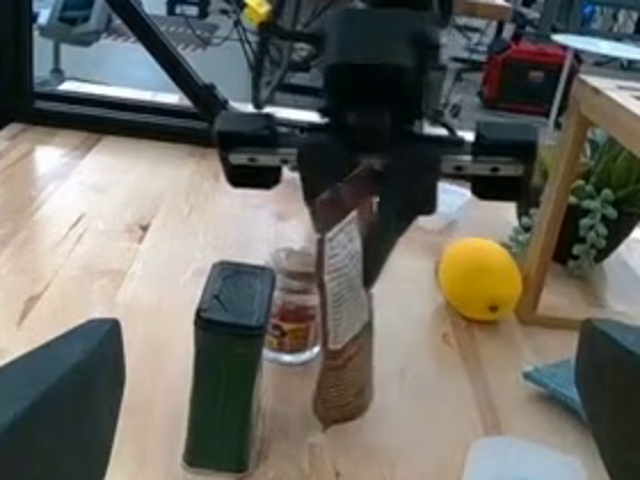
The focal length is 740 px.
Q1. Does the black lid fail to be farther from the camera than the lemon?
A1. yes

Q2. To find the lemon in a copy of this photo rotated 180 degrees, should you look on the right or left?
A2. left

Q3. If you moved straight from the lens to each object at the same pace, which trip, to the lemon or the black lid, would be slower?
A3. the lemon

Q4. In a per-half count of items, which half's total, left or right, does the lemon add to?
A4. right

